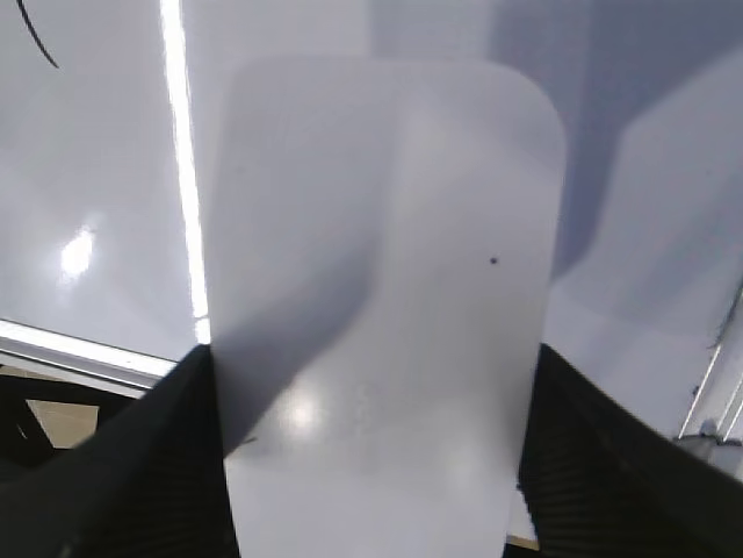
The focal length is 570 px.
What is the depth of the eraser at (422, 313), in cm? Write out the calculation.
Actual size ≈ 6.2 cm
Endpoints: (209, 303), (542, 319)
Size in pixels = √((542 − 209)² + (319 − 303)²) = 333 px
Distance from the camera = focal length × actual size / size in pixels = 570 × 6.2 / 333 = 10.6 cm
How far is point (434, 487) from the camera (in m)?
0.122
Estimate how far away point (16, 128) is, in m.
0.225
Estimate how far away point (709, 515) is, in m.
0.063
